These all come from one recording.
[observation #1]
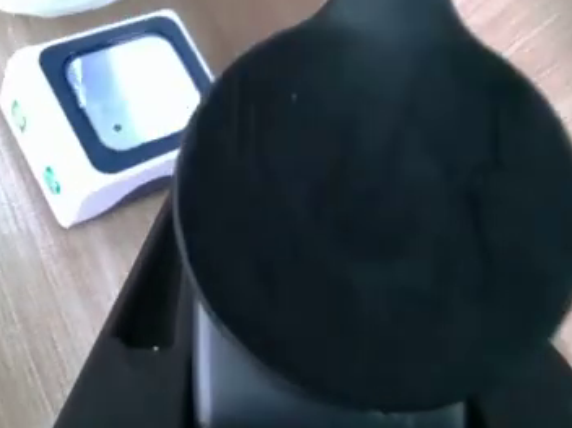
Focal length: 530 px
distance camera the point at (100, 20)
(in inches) 14.7 inches
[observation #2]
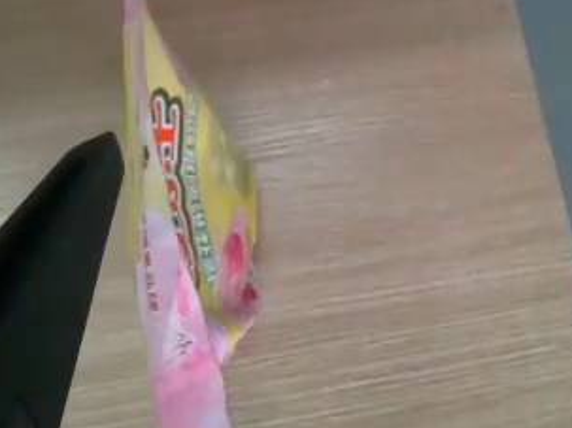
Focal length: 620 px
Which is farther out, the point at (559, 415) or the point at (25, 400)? The point at (559, 415)
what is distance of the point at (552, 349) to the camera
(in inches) 15.3 inches
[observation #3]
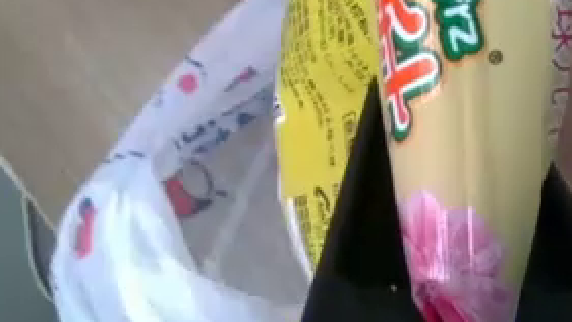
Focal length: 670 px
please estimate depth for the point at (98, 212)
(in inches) 12.8 inches
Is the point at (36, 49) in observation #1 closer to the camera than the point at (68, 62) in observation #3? Yes
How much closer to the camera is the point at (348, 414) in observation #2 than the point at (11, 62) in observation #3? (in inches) 3.9 inches
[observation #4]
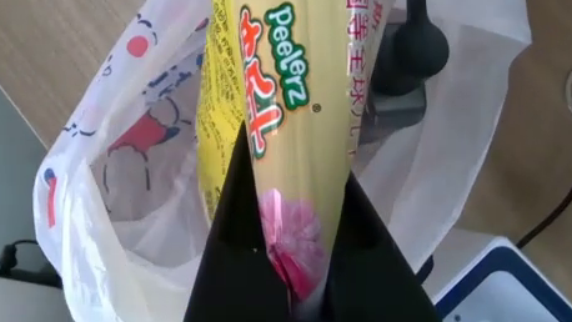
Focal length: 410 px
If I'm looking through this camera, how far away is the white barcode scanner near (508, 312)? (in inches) 11.1 inches
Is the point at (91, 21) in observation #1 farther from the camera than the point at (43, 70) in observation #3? No
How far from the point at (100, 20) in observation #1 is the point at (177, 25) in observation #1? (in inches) 3.5 inches
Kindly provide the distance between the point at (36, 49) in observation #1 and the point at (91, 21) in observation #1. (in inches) 3.7 inches
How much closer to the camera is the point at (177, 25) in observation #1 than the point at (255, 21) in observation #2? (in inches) 3.0 inches
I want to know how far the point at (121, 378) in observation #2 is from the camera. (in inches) 14.7 inches
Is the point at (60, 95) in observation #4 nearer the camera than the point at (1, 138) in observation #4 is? Yes
